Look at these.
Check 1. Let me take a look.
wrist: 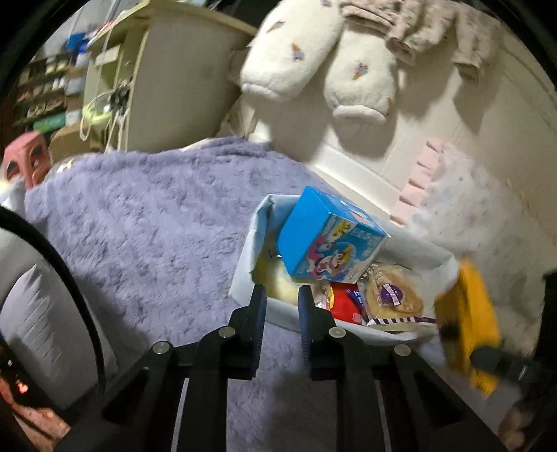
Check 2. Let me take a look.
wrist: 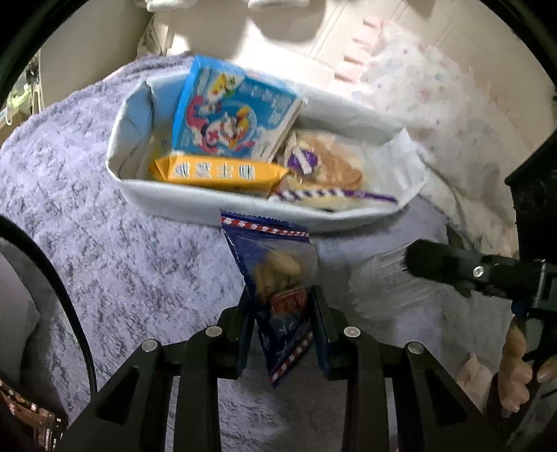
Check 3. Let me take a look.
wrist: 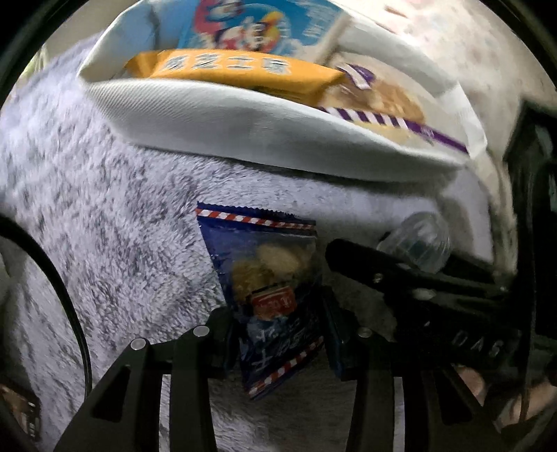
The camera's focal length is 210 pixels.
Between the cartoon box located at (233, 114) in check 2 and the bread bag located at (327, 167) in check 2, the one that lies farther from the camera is the bread bag.
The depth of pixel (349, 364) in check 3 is 6.0 centimeters.
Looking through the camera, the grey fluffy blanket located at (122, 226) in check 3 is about 10.8 centimeters away.
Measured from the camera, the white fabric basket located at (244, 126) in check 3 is 9.4 centimeters away.
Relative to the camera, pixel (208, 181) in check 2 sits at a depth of 13.9 centimeters.
